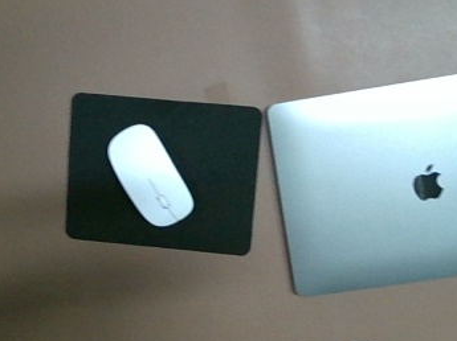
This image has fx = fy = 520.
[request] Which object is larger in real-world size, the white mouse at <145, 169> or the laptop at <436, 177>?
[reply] The laptop.
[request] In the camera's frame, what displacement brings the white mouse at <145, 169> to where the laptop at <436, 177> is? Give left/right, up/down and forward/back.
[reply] Right 30.1 centimeters, down 0.8 centimeters and back 0.1 centimeters.
